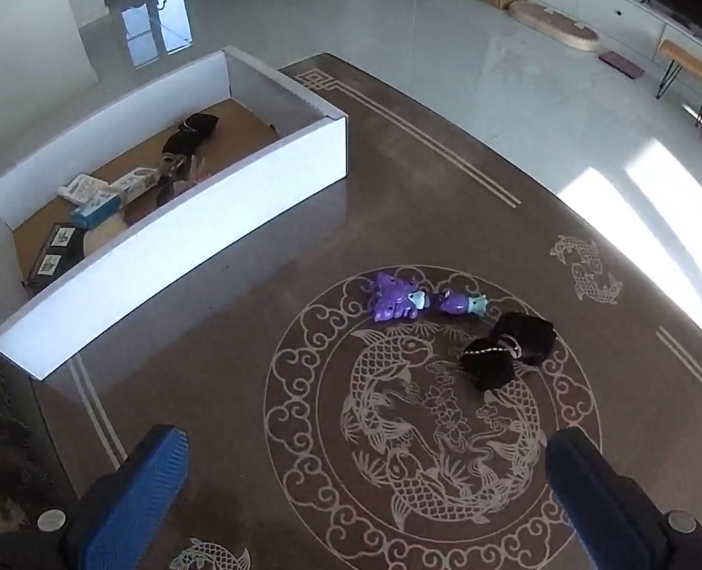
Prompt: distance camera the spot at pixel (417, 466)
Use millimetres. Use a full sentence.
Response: The camera is separated from the spot at pixel (417, 466) by 373 millimetres.

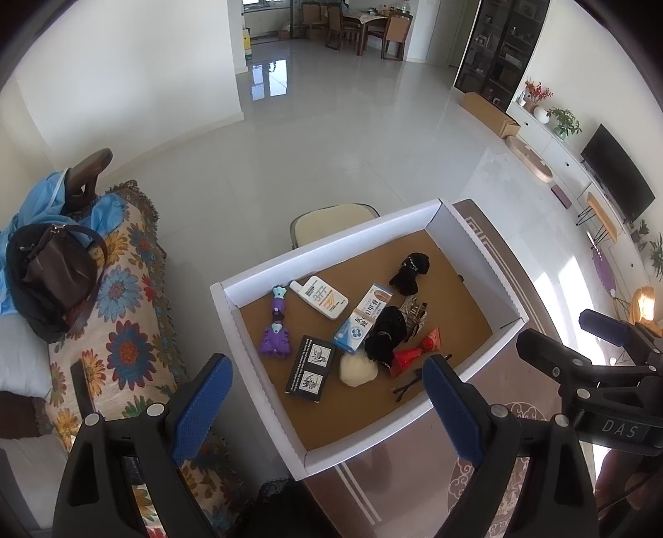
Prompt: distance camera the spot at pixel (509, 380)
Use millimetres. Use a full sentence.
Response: The camera is separated from the spot at pixel (509, 380) by 428 millimetres.

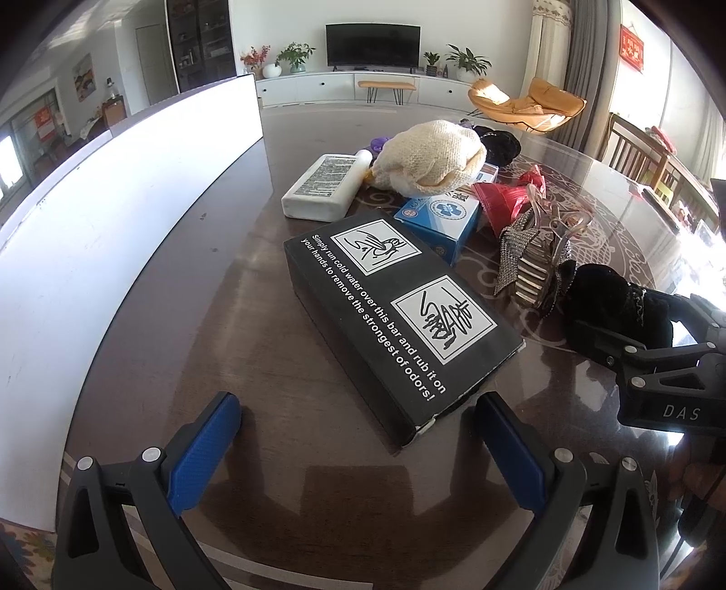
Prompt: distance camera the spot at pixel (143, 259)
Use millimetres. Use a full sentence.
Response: The camera is separated from the spot at pixel (143, 259) by 168 millimetres.

